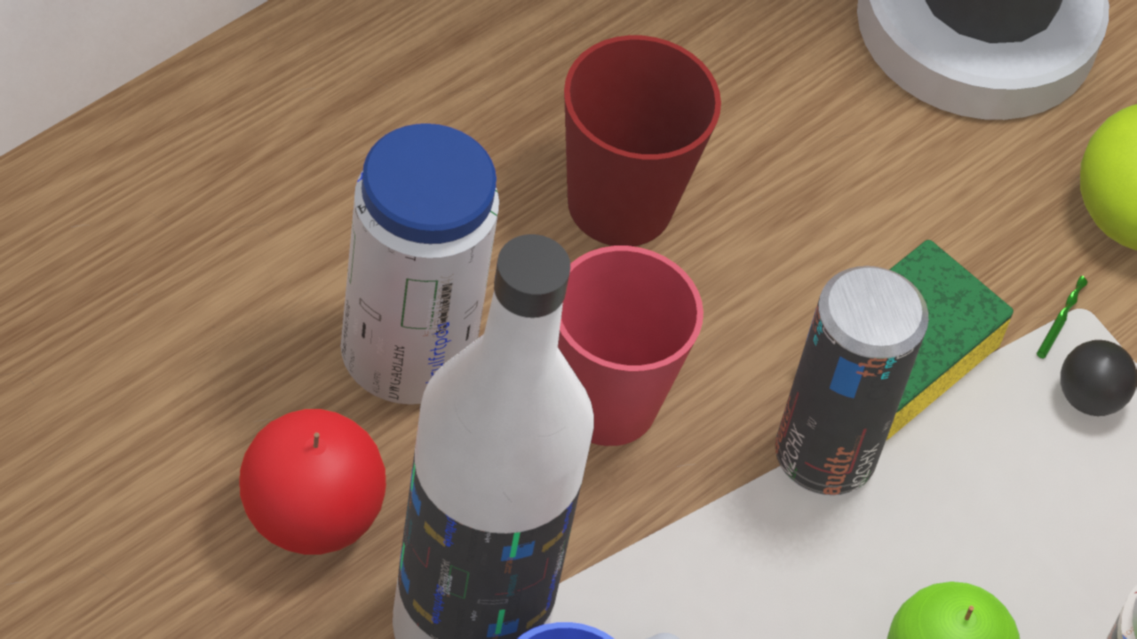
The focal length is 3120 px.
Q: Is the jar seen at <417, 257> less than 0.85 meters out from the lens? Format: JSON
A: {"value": false}
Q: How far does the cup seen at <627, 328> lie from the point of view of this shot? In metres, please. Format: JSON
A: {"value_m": 1.59}
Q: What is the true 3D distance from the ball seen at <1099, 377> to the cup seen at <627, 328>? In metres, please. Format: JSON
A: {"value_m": 0.24}
